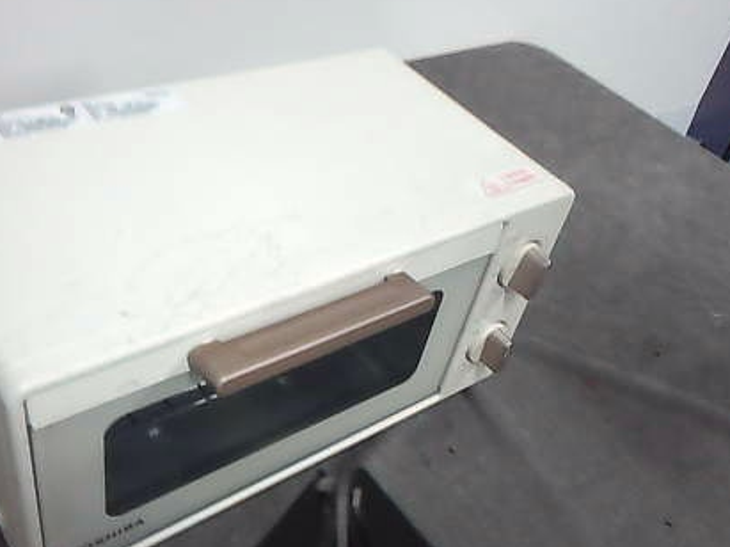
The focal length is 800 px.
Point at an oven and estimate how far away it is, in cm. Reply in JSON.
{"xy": [205, 214], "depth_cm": 42.6}
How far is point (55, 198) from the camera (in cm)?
41.2
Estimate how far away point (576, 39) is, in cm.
128.6
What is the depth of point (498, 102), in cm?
103.9
